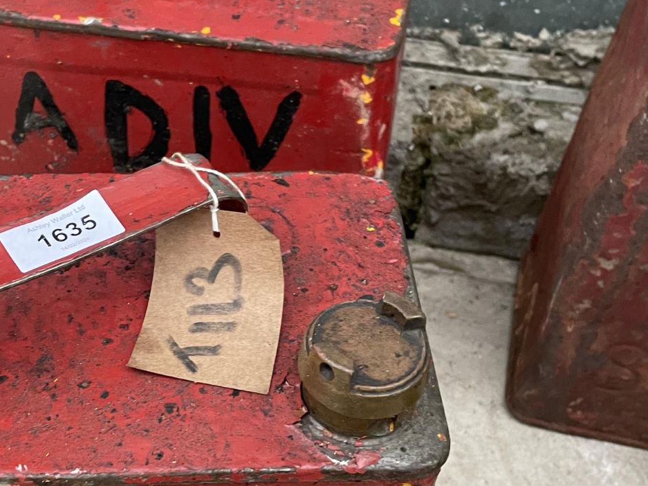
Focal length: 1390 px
The physical width of the brass cap at 364,364 comes out to 50 millimeters.
From the image, the width of the handwritten tag at 214,302 is estimated at 47 millimeters.
The estimated depth of the brass cap at 364,364 from the camera is 455 millimeters.
The distance of the brass cap at 364,364 from the second red fuel can at 171,21 is about 230 millimeters.
Weighing the handwritten tag at 214,302 against the second red fuel can at 171,21 for camera distance, the nearer is the handwritten tag.
